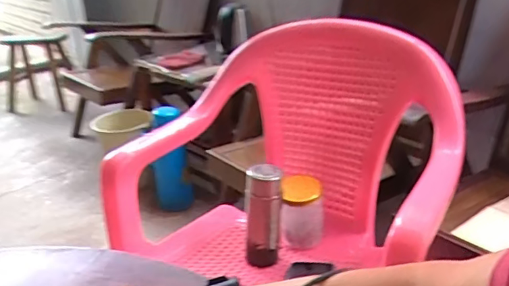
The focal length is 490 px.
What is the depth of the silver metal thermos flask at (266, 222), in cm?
83.2
